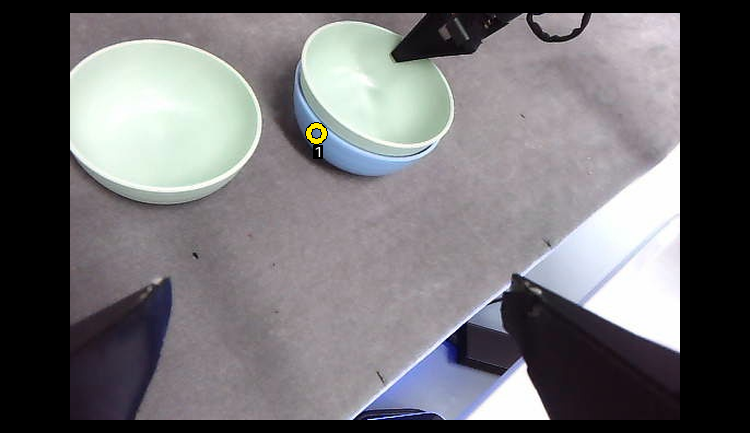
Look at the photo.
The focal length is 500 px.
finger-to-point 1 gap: 275 mm.
